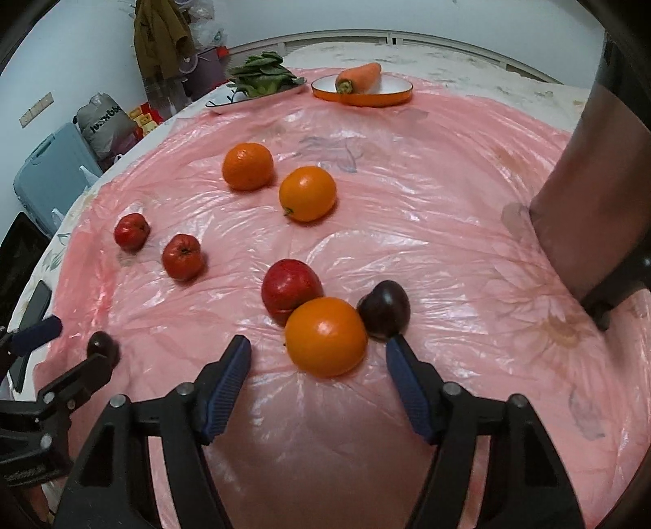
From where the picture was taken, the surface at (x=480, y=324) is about 11.0cm away.
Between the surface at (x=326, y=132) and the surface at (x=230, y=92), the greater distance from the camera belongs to the surface at (x=230, y=92).
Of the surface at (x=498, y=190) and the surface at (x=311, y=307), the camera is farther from the surface at (x=498, y=190).
